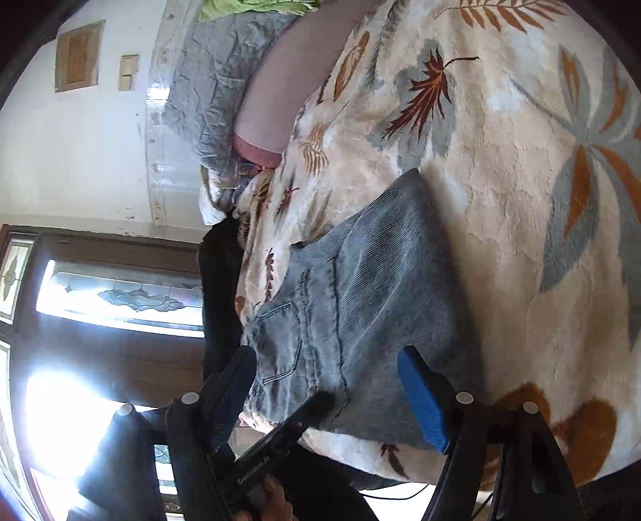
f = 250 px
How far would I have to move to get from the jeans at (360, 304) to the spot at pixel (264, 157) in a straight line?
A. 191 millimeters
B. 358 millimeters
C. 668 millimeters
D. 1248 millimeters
C
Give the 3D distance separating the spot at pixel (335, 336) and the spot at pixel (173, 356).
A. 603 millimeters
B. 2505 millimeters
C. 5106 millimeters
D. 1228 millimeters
D
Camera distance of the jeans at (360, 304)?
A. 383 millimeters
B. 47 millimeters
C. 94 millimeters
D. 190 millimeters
D
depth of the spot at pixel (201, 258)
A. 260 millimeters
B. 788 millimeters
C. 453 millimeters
B
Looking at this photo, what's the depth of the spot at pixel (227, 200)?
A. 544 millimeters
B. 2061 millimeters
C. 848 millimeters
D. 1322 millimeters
C
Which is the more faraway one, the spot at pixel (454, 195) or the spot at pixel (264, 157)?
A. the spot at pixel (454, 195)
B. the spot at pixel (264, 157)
B
